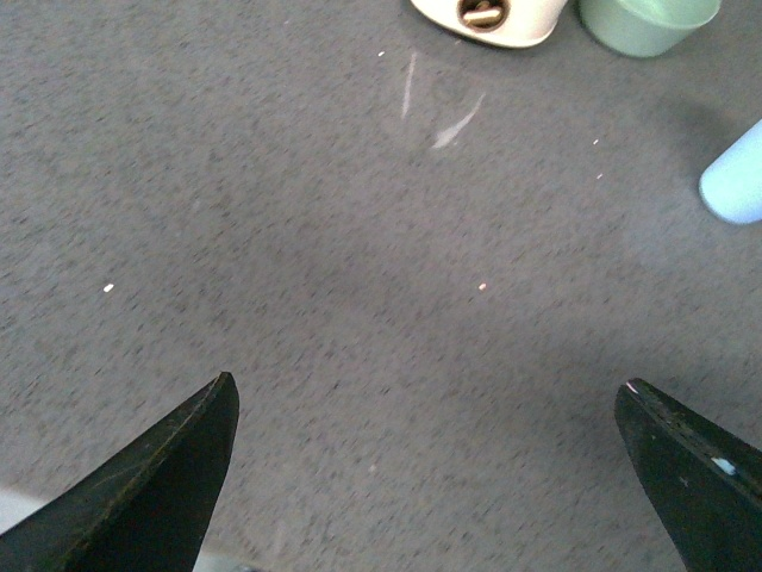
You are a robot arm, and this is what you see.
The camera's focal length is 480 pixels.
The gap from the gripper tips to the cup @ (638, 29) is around 17.0 inches.
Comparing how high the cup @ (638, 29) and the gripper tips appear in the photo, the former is higher.
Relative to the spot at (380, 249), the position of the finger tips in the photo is lower.
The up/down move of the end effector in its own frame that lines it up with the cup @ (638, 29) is 2.5 inches up.
